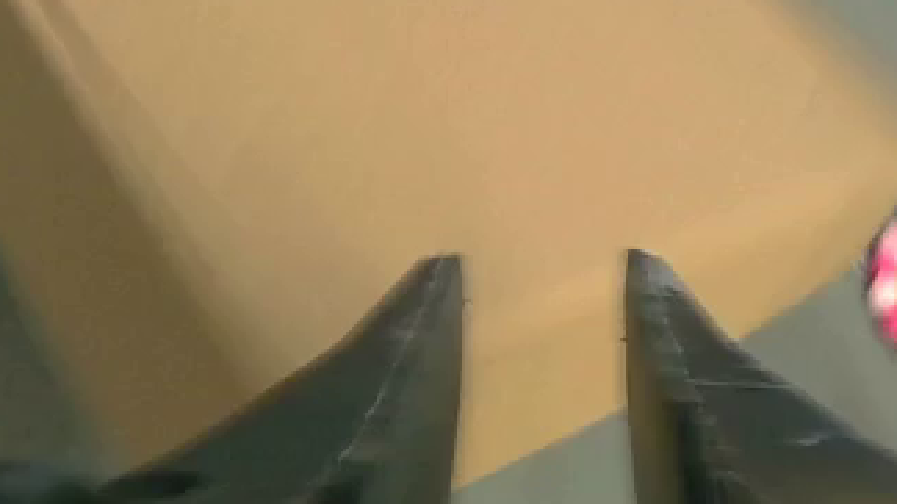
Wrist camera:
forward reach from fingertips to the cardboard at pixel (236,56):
7.3 cm
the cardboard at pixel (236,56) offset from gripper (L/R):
left: 6.2 cm
